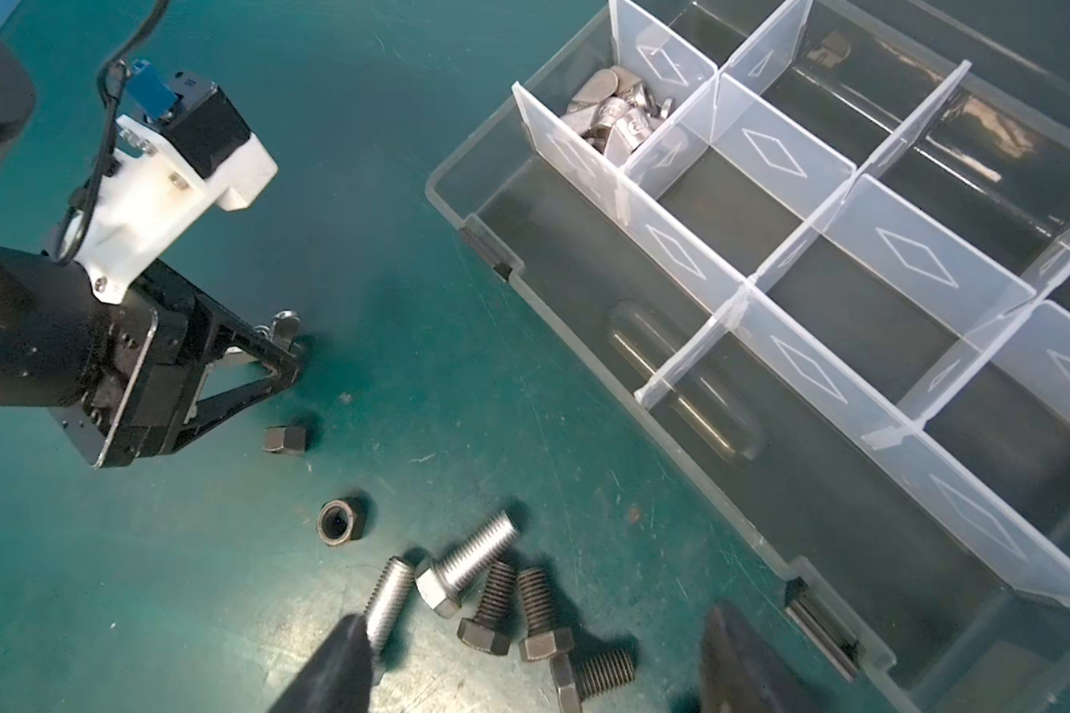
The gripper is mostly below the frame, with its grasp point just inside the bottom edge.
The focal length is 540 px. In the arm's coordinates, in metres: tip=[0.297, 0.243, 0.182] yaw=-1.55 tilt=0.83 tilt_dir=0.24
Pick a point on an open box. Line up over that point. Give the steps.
Open box: at (852, 523)
Where the gripper would land: (594, 595)
Error right in the image: about 0.112 m
Error up in the image: about 0.030 m
Image right, in the arm's axes = (cos(yaw), sin(yaw)) = (cos(-1.55), sin(-1.55)) = (0.021, -1.000)
Image up, in the arm's axes = (-sin(yaw), cos(yaw)) = (1.000, 0.021)
Move = error right * image right + error up * image up = 0.112 * (0.021, -1.000) + 0.030 * (1.000, 0.021) = (0.032, -0.111) m
Goal = tip + move = (0.297, 0.243) + (0.032, -0.111) = (0.329, 0.132) m
Length of the move = sqrt(0.032^2 + (-0.111)^2) = 0.116 m
Lined up to begin with (within 0.02 m)? 0.116 >= 0.02, so no
